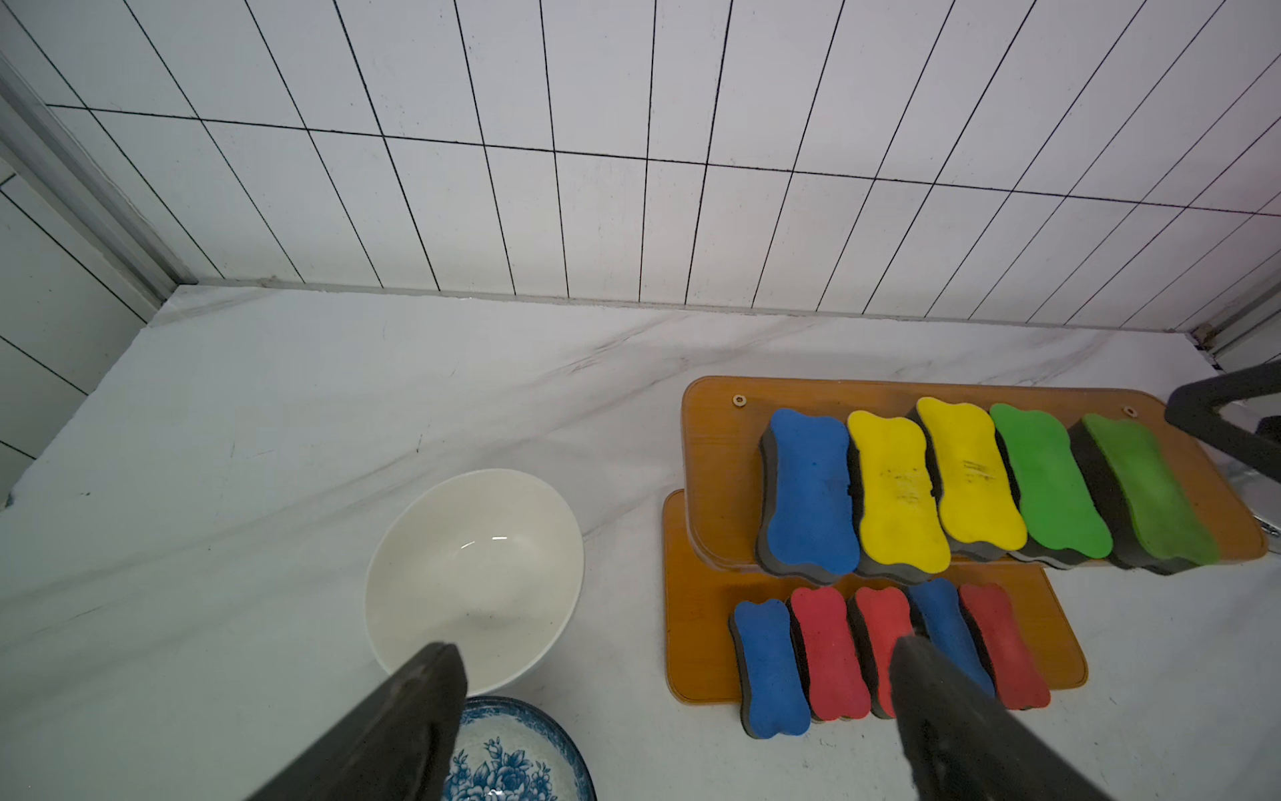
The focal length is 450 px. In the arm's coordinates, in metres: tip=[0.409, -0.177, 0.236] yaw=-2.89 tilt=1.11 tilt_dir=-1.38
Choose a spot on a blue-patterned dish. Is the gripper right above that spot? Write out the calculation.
Blue-patterned dish: at (518, 760)
Going straight down, the gripper lands at: (616, 722)
Error right in the picture ≈ -0.053 m
Error up in the picture ≈ -0.016 m
Picture right, in the arm's axes = (cos(yaw), sin(yaw)) = (cos(-2.89), sin(-2.89)) = (-0.969, -0.249)
Picture up, in the arm's axes = (-sin(yaw), cos(yaw)) = (0.249, -0.969)
Move = error right × picture right + error up × picture up = -0.053 × (-0.969, -0.249) + (-0.016) × (0.249, -0.969) = (0.047, 0.029) m
Target = tip + move = (0.409, -0.177) + (0.047, 0.029) = (0.456, -0.148) m
Length of the move = √(0.047² + 0.029²) = 0.055 m
Lined up (within 0.02 m)? 0.055 ≥ 0.02, so no
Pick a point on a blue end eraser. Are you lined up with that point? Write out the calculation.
Blue end eraser: at (776, 707)
Going straight down, the gripper lands at: (616, 722)
Error right in the picture ≈ 0.089 m
Error up in the picture ≈ 0.006 m
Picture right, in the arm's axes = (cos(yaw), sin(yaw)) = (cos(-2.89), sin(-2.89)) = (-0.969, -0.249)
Picture up, in the arm's axes = (-sin(yaw), cos(yaw)) = (0.249, -0.969)
Move = error right × picture right + error up × picture up = 0.089 × (-0.969, -0.249) + 0.006 × (0.249, -0.969) = (-0.085, -0.028) m
Target = tip + move = (0.409, -0.177) + (-0.085, -0.028) = (0.324, -0.205) m
Length of the move = √((-0.085)² + (-0.028)²) = 0.089 m
Lined up (within 0.02 m)? 0.089 ≥ 0.02, so no
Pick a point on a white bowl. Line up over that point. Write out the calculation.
White bowl: at (474, 579)
Going straight down, the gripper lands at: (616, 722)
Error right in the picture ≈ -0.098 m
Error up in the picture ≈ 0.073 m
Picture right, in the arm's axes = (cos(yaw), sin(yaw)) = (cos(-2.89), sin(-2.89)) = (-0.969, -0.249)
Picture up, in the arm's axes = (-sin(yaw), cos(yaw)) = (0.249, -0.969)
Move = error right × picture right + error up × picture up = -0.098 × (-0.969, -0.249) + 0.073 × (0.249, -0.969) = (0.113, -0.046) m
Target = tip + move = (0.409, -0.177) + (0.113, -0.046) = (0.522, -0.223) m
Length of the move = √(0.113² + (-0.046)²) = 0.122 m
Lined up before moving (within 0.02 m)? 0.122 ≥ 0.02, so no
